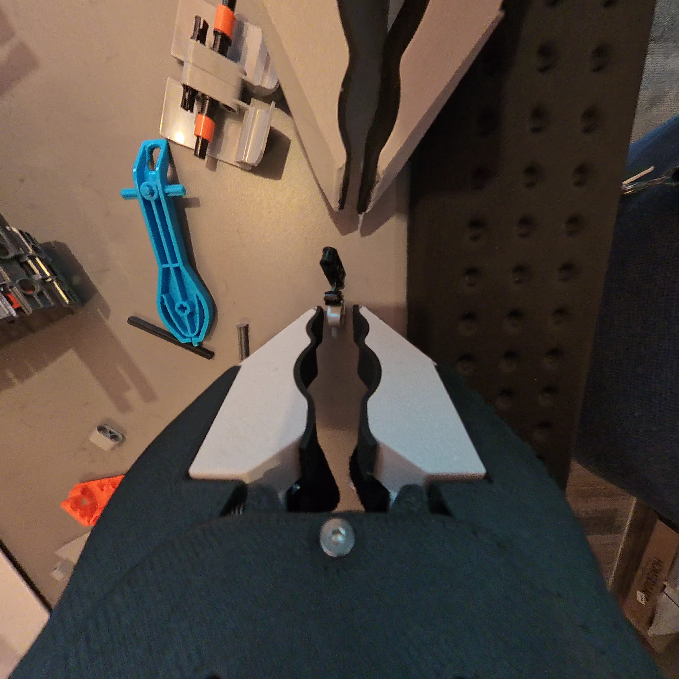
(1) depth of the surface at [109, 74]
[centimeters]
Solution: Approximately 12.8 centimeters.
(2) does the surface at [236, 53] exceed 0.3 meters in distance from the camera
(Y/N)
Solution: N.
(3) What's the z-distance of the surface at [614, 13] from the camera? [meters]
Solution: Approximately 0.113 meters.
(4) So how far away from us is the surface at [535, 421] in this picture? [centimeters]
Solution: Approximately 15.8 centimeters.
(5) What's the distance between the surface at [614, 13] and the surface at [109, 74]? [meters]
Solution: Approximately 0.213 meters.
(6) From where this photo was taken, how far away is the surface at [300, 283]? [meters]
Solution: Approximately 0.155 meters.
